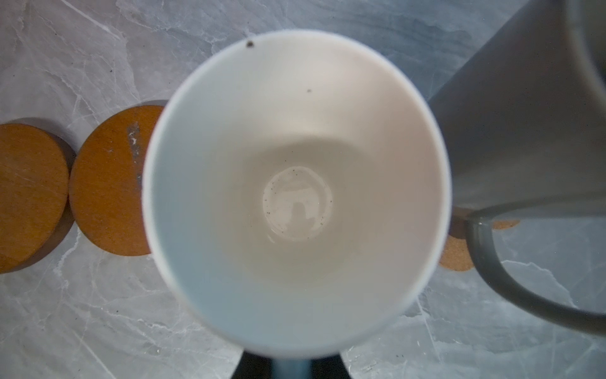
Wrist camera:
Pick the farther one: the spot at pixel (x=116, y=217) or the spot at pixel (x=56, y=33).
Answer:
The spot at pixel (x=56, y=33).
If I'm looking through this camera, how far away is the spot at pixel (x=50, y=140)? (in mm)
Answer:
168 mm.
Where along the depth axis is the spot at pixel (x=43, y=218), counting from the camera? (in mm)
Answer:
157 mm.
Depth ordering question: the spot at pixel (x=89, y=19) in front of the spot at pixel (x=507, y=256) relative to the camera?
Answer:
Nope.
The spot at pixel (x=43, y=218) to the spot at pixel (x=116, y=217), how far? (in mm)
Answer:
54 mm.
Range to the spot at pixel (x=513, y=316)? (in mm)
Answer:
151 mm.
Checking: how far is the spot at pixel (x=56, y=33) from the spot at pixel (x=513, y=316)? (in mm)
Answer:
442 mm.
